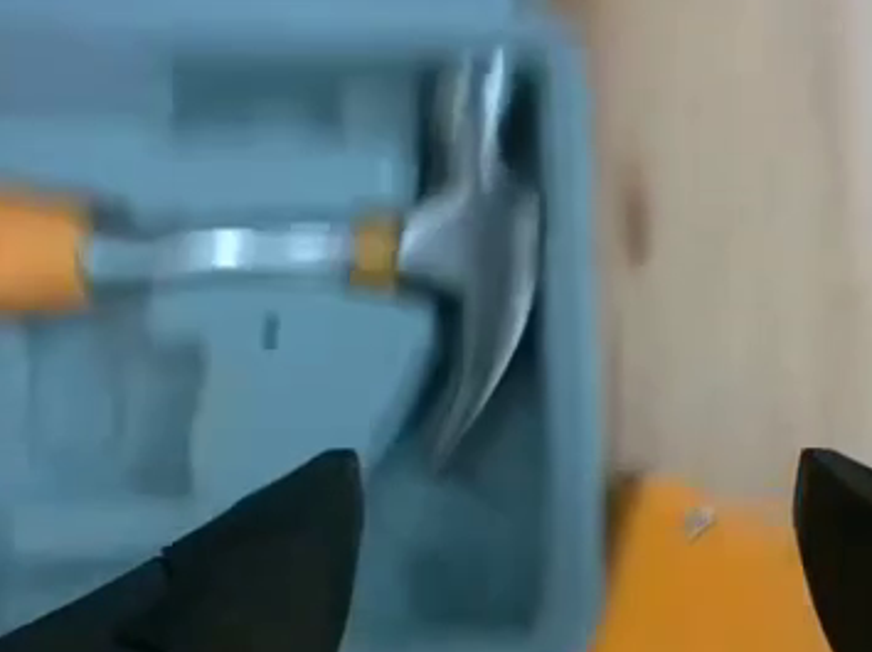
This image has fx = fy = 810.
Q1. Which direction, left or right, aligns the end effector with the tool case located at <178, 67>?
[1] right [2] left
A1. 2

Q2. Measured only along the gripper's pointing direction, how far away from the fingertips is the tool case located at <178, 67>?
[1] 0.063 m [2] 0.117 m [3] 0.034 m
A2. 1

